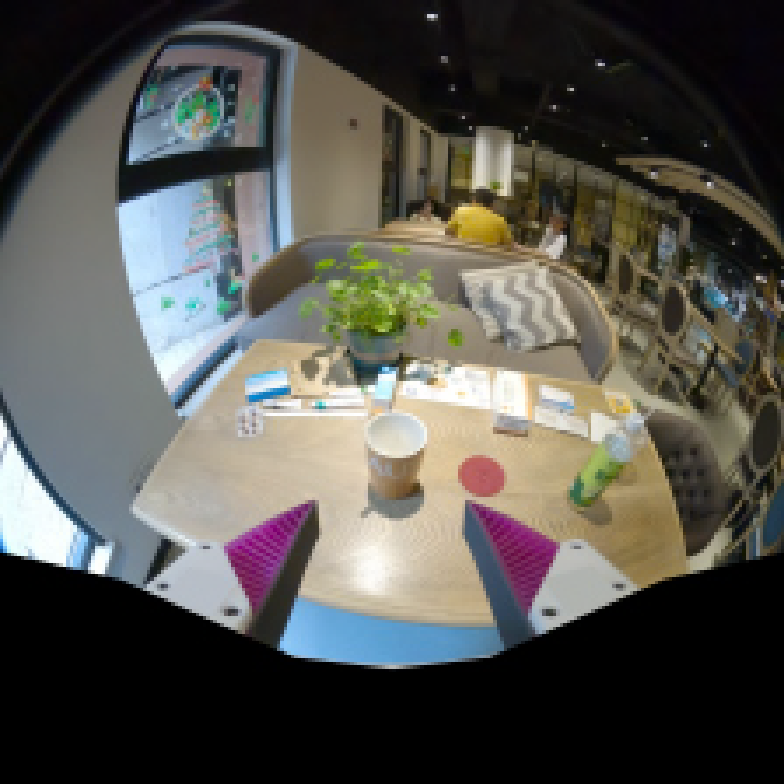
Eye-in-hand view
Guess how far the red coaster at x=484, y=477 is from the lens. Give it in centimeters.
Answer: 52.6
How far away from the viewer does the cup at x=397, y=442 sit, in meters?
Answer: 0.487
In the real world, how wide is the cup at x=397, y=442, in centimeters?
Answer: 7.2
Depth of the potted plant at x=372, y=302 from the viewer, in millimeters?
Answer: 637
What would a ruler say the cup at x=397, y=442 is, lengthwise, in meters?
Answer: 0.135
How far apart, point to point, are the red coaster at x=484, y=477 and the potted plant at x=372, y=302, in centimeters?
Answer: 42.1
